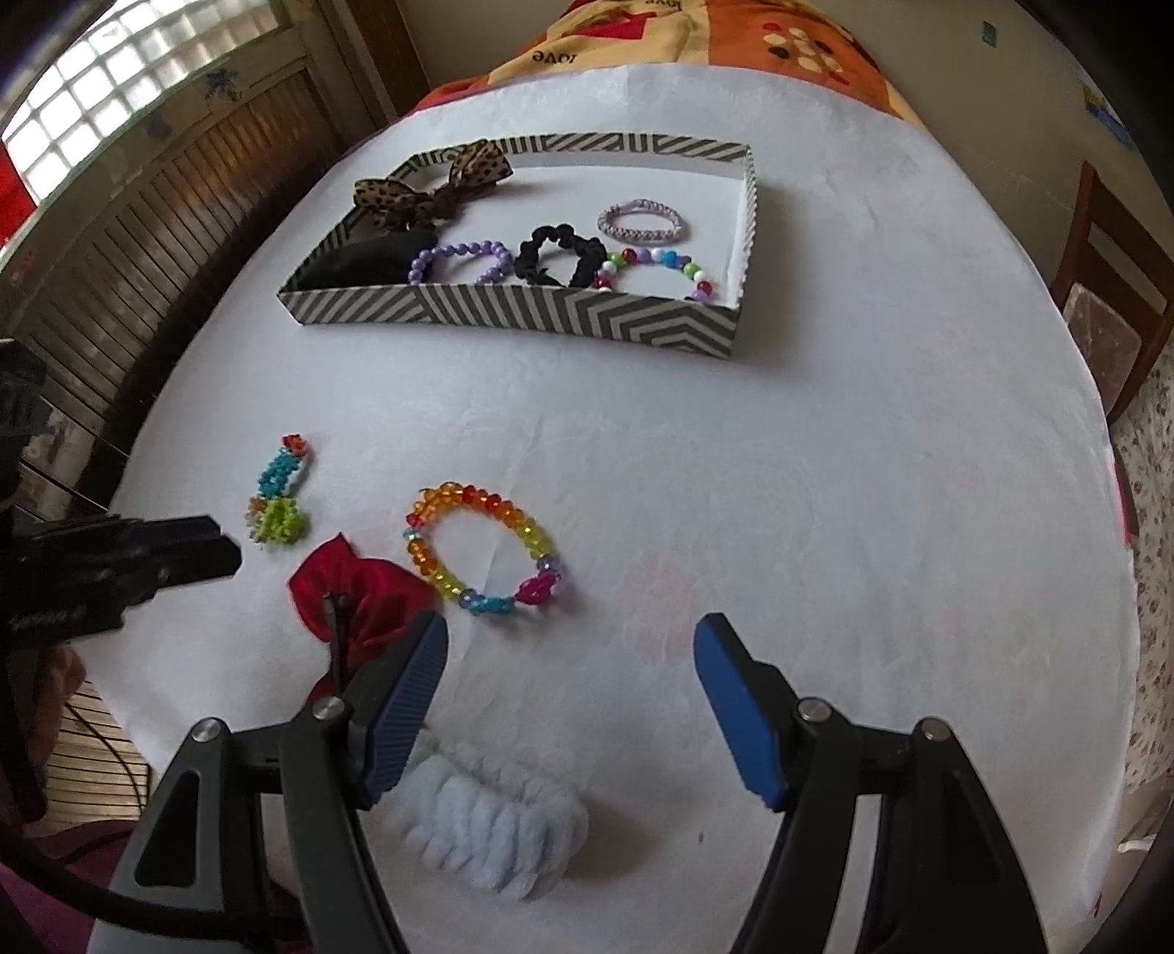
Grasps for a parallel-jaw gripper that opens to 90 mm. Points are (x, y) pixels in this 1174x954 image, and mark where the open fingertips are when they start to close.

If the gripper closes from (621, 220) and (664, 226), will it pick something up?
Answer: No

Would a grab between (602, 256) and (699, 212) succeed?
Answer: No

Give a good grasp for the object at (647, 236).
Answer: [[583, 227], [696, 225]]

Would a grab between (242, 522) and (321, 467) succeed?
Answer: Yes

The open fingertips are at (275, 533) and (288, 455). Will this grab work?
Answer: No

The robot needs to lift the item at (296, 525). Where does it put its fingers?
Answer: [[247, 507], [318, 483]]

